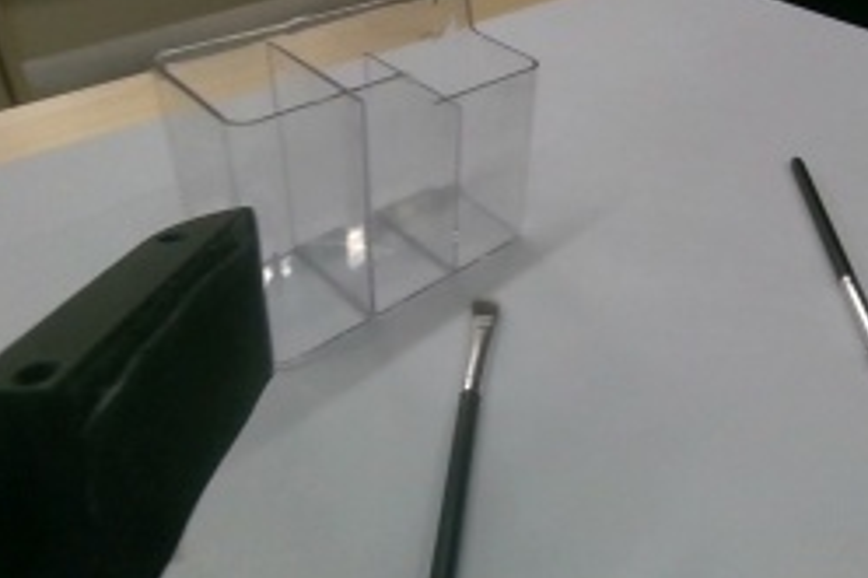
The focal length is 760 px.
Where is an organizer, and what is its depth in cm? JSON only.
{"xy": [362, 141], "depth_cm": 24.5}
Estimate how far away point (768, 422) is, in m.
0.268
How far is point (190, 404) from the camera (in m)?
0.072
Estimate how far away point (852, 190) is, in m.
0.399
